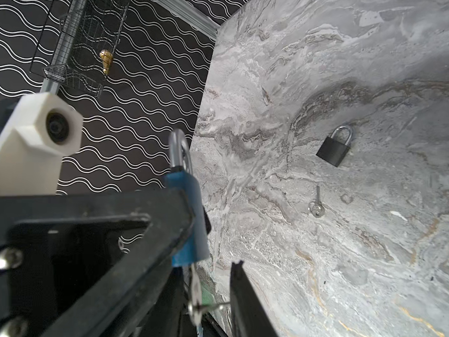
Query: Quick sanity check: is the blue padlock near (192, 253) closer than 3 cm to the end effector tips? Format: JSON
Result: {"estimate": true}
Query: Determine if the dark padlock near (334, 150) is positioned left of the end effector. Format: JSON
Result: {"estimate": false}
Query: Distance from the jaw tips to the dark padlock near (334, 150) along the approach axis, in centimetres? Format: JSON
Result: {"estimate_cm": 18.9}
